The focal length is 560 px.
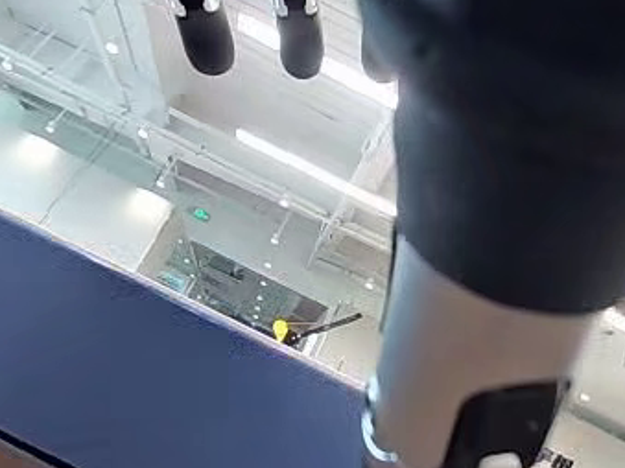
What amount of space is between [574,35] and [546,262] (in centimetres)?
2.4

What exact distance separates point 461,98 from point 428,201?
15 millimetres

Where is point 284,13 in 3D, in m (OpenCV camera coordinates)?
(-0.008, -0.066, 0.164)

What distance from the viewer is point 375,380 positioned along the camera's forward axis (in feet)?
0.280

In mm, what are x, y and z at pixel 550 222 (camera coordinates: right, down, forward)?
(24, -1, 55)

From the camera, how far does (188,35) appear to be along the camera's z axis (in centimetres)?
16.5

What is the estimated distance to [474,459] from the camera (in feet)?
0.258

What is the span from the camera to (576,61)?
0.043 m

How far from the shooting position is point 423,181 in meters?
0.060

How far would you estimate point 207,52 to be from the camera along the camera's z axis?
16.5 centimetres

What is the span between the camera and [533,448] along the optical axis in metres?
0.078

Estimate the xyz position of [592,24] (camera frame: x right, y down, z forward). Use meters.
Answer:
(0.022, -0.017, 0.042)

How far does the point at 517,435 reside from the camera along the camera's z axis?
0.075m

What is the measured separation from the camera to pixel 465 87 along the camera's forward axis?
0.049m
